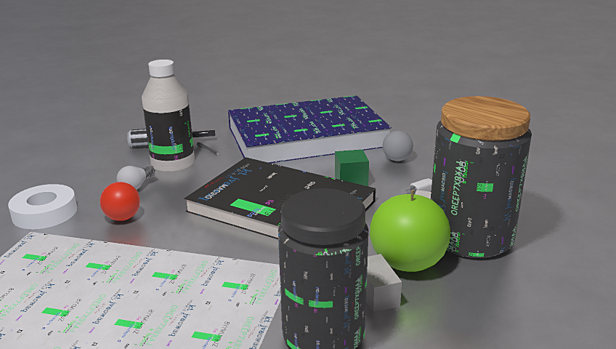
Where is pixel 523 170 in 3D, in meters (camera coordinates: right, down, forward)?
(0.203, -0.004, 0.592)

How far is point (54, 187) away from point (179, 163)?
15.3 cm

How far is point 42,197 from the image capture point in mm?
724

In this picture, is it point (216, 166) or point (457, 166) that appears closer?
point (457, 166)

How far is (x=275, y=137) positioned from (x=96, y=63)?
1.915 feet

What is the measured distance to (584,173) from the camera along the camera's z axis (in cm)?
78.7

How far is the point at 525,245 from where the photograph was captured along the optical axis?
64.4cm

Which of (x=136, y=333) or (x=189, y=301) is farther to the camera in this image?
(x=189, y=301)

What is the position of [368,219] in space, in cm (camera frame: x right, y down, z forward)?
(6.7, 4.9, 69.5)

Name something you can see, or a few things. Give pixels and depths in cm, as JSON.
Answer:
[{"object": "book", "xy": [306, 129], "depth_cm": 85.4}, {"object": "block", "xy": [382, 285], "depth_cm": 54.3}]

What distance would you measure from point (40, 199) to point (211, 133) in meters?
0.25

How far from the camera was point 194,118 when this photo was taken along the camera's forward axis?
970 mm

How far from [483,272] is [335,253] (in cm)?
21.6

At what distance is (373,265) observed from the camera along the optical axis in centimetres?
56.9

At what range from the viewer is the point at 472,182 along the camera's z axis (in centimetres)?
58.3

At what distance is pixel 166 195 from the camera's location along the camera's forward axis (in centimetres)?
74.9

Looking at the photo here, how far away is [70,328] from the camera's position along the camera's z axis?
1.767 feet
